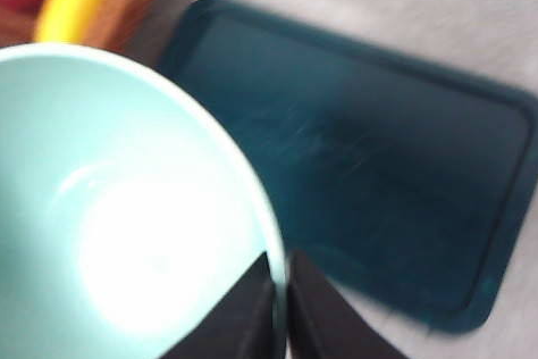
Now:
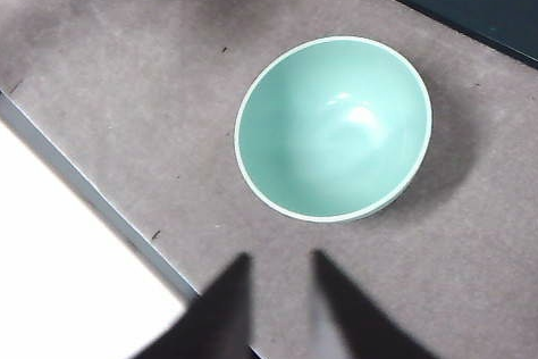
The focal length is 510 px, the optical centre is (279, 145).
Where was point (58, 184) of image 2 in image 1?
out of view
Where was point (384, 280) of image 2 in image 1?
out of view
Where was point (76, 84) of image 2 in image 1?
out of view
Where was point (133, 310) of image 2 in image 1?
out of view
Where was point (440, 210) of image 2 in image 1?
out of view
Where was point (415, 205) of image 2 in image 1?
out of view
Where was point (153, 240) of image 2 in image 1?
out of view
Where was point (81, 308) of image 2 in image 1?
out of view
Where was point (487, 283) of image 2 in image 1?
out of view
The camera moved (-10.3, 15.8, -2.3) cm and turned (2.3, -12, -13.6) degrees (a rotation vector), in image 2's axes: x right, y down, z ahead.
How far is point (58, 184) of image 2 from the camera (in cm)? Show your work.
In image 1: out of view, so can't triangulate
Depth by eye ≈ 42.5 cm
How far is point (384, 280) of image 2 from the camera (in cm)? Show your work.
In image 1: out of view, so can't triangulate
Depth by eye ≈ 31.7 cm
